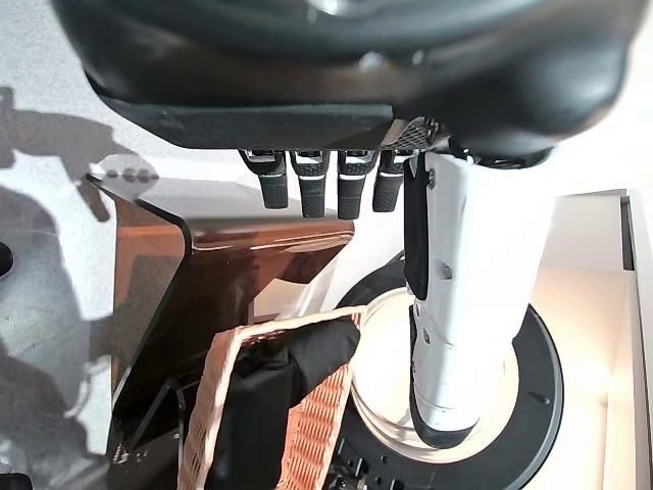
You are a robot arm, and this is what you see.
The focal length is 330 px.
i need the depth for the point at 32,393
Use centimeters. I'd say 52.7 cm.
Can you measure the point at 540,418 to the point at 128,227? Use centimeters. Estimated: 73.5 cm.
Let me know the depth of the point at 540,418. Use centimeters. 46.8 cm from the camera.
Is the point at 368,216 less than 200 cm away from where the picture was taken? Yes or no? yes
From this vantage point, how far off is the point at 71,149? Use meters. That's 0.520 m.
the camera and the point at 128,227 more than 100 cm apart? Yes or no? no
